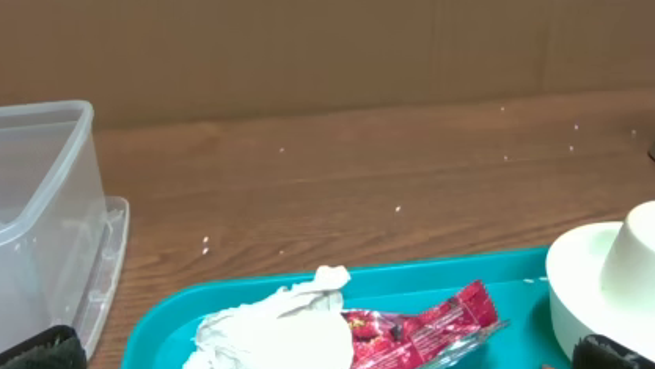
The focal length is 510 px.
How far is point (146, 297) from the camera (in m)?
0.352
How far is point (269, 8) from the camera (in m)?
0.555
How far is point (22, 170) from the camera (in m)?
0.406
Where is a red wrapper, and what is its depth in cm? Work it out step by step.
Location: (415, 343)
Edges: (353, 356), (498, 322)
Size in pixels = √((498 - 353)² + (356 - 322)²) = 149 px
True size ≈ 8.1 cm
Depth = focal length × true size / size in pixels = 510 × 8.1 / 149 = 27.7 cm
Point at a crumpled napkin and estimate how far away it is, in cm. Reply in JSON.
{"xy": [269, 352], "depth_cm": 25.4}
